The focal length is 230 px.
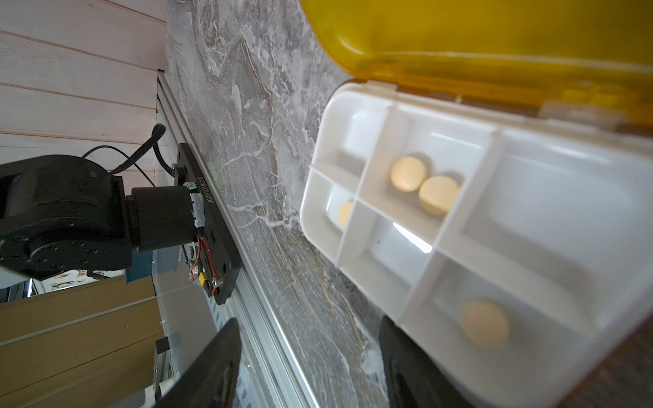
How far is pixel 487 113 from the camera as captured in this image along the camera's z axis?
63 mm

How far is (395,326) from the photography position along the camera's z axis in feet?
0.276

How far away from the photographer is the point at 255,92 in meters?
0.164

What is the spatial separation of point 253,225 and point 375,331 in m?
0.115

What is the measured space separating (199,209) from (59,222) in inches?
3.75

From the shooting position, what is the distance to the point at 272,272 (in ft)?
0.543

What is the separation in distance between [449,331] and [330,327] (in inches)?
2.51

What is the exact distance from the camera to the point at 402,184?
8.1 centimetres

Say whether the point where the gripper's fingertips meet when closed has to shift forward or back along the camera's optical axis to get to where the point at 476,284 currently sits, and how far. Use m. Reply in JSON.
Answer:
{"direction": "back", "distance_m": 0.024}

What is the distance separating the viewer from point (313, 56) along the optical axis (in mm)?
118

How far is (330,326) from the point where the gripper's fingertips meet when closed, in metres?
0.032

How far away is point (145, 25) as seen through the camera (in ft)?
1.181

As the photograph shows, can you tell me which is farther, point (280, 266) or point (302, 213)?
point (280, 266)

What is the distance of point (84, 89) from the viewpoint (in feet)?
1.222

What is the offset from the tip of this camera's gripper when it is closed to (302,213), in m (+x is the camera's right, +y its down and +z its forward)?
(-0.006, -0.045, 0.013)

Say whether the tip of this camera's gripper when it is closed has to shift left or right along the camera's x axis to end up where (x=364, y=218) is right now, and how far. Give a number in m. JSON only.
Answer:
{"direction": "right", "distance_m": 0.019}

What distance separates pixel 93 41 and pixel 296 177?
435 mm

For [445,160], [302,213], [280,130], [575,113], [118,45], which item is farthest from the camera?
[118,45]

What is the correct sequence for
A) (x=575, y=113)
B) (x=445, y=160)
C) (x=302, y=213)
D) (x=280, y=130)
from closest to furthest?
(x=575, y=113) → (x=445, y=160) → (x=302, y=213) → (x=280, y=130)

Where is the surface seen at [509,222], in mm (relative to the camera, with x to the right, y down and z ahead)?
(56, 6, 65)

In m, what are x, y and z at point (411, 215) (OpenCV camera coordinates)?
(0.033, 0.005, 0.077)

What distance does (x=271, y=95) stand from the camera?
0.488ft

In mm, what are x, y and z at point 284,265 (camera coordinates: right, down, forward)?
(-19, 40, 152)

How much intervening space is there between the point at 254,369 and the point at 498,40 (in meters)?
0.245

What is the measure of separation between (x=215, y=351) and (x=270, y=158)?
0.109m

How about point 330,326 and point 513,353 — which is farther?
point 330,326

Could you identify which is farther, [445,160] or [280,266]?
[280,266]
